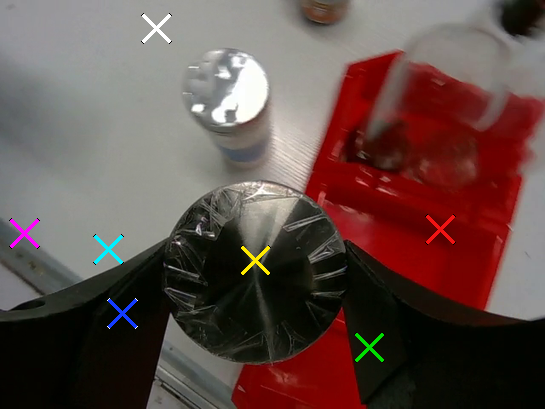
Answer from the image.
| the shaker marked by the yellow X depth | 0.112m |
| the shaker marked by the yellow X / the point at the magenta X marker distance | 0.379m |
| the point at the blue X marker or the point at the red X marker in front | the point at the blue X marker |
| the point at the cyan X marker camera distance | 0.369m |
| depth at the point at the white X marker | 0.389m |
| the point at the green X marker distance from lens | 0.102m |
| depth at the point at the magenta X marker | 0.374m |
